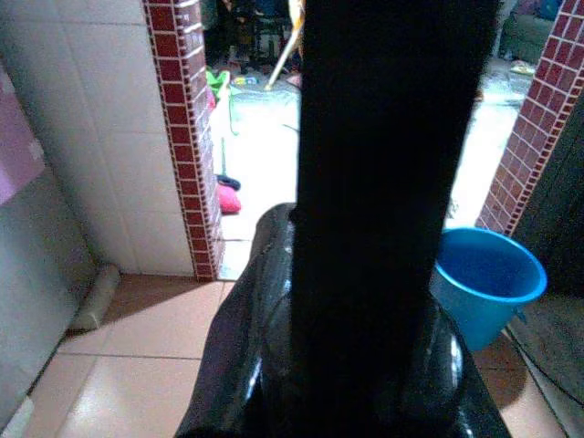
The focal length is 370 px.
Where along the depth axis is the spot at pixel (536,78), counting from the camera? 96.0 cm
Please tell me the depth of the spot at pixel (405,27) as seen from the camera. 4.8 cm
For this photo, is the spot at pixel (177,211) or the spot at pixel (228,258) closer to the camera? the spot at pixel (177,211)
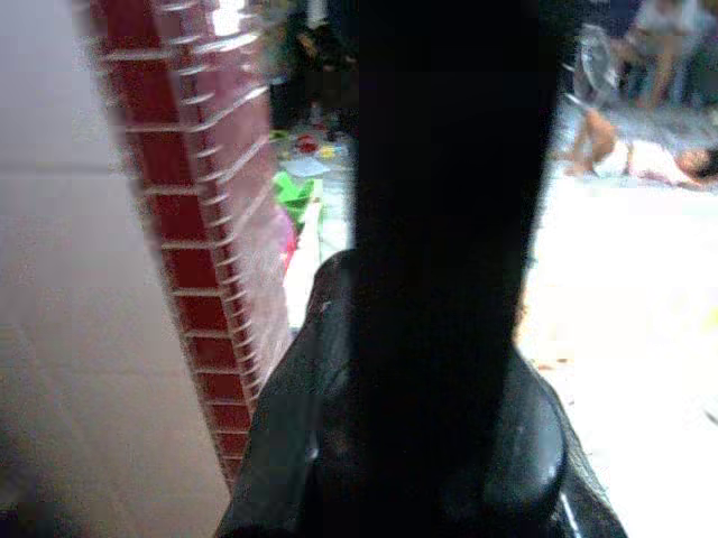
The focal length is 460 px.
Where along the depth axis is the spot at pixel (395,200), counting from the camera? 5.1 cm
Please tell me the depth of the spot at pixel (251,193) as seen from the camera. 45.7 cm
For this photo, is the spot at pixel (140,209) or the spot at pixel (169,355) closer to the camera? the spot at pixel (140,209)
